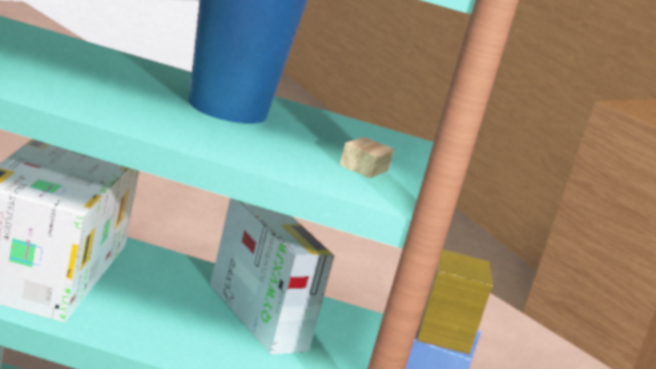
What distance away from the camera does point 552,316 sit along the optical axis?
2.546 meters

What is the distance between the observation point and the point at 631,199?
237.6cm

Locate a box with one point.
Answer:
[272,276]

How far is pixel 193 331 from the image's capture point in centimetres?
68.7

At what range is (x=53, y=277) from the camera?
650 millimetres

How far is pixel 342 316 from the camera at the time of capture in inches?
29.72

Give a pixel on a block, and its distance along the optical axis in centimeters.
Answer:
(455, 303), 81.8 centimeters

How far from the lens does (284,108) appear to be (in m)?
0.717

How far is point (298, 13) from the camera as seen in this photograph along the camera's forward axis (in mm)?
653

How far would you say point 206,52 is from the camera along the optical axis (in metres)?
0.652
